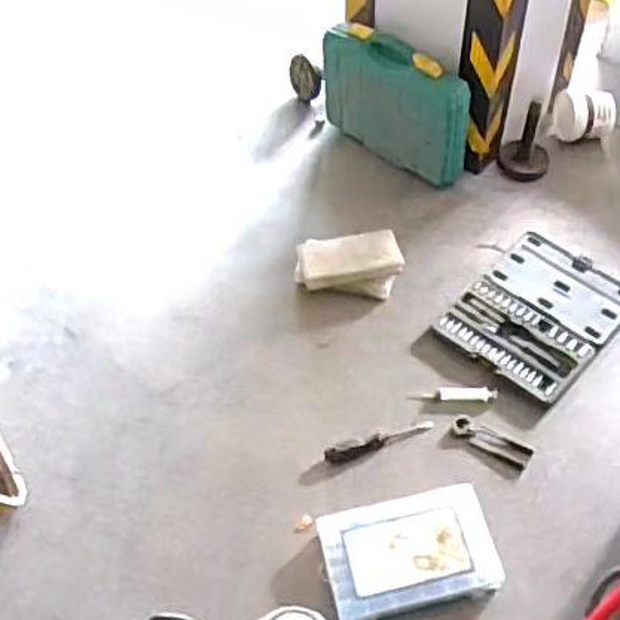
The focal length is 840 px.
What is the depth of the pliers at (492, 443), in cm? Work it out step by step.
Edge pixels: (452, 422), (530, 460)
Real span across the line of sight ≈ 16.2 cm
Apparent span = √((530 - 452)² + (460 - 422)²) = 87 px
Depth = focal length · real span / apparent span = 840 · 16.2 / 87 = 156.4 cm
